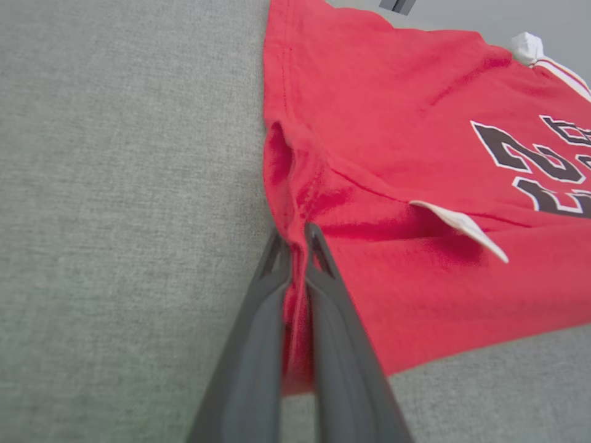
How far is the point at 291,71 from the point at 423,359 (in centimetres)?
16.5

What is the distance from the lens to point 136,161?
0.423 ft

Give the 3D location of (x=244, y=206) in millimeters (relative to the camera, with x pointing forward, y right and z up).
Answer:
(130, -22, 6)

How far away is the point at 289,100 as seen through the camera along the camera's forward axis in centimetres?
16.4

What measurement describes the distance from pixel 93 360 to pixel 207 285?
4.1 cm

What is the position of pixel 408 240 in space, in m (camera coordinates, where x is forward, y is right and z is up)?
(0.139, 0.052, -0.009)

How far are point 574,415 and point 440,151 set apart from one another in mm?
142

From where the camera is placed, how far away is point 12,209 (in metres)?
0.109

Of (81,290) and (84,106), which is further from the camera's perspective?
(84,106)

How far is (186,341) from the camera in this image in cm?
10.5

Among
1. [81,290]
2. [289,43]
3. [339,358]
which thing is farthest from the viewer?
[289,43]

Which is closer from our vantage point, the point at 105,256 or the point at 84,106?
the point at 105,256

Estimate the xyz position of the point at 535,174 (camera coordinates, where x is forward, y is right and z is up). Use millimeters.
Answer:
(185, 152, 30)

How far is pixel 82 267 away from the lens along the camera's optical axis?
0.107 metres

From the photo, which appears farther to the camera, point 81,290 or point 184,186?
point 184,186

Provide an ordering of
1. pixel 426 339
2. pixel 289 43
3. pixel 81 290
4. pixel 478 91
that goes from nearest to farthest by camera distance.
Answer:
pixel 81 290, pixel 426 339, pixel 289 43, pixel 478 91

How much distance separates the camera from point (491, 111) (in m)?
0.213

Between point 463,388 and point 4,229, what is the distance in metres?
0.183

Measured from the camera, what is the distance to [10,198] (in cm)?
11.1

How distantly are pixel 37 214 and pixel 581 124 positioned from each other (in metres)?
0.372

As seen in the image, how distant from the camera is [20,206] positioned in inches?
4.36

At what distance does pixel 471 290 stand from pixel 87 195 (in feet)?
0.543

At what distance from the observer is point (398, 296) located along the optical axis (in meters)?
0.126
